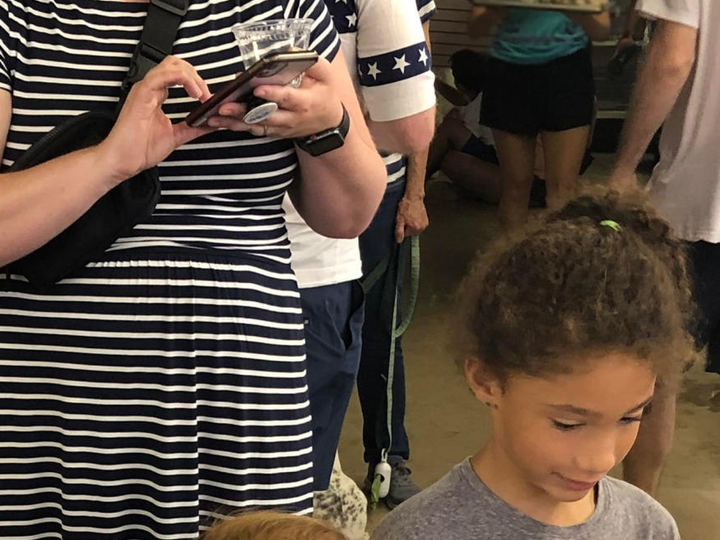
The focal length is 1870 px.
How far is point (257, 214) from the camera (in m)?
2.002
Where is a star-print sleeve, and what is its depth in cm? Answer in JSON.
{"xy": [390, 35], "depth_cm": 261.1}
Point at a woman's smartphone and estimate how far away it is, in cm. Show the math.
Position in the image: (251, 81)
Edges: (187, 119), (314, 51)
Size in pixels = sqrt((314 - 187)^2 + (119 - 51)^2) = 144 px
Real size ≈ 14.1 cm
Distance = focal length * real size / size in pixels = 1870 * 14.1 / 144 = 183.1 cm
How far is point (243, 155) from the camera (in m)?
1.949
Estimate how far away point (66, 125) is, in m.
1.861
